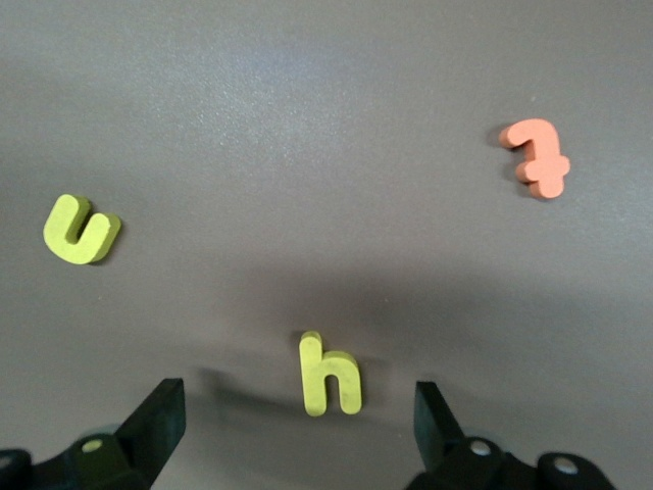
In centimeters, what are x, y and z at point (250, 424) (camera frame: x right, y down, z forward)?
(-3.4, 7.7, 16.9)

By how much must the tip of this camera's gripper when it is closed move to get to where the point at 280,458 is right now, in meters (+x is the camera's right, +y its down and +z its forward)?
(-0.011, 0.033, 0.007)

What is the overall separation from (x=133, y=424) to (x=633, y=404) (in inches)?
7.55

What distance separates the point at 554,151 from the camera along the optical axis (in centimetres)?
14.6

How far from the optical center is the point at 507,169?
155 mm

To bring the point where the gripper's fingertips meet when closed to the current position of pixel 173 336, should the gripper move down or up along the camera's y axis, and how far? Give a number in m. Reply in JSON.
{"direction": "up", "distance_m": 0.022}

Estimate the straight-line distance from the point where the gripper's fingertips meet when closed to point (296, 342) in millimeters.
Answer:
20

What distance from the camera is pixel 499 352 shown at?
0.163m

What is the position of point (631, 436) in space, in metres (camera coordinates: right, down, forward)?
(0.127, 0.080, 0.165)

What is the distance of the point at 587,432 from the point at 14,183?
0.261 meters

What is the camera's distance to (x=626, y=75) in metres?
0.150

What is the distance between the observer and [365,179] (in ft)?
0.515

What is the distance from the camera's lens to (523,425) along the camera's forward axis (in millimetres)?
166

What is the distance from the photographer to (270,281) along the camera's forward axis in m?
0.162

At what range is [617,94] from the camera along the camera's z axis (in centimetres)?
15.1

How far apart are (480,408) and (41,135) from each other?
21.4 centimetres

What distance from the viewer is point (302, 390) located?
16.7 centimetres

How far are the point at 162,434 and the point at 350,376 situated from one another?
7.1 cm

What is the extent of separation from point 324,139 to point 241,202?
1.65 inches

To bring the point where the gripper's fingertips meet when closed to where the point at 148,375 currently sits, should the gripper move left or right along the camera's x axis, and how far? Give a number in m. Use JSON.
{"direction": "left", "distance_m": 0.067}

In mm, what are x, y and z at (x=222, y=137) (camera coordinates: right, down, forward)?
(-42, -44, 157)

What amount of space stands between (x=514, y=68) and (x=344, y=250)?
96 millimetres
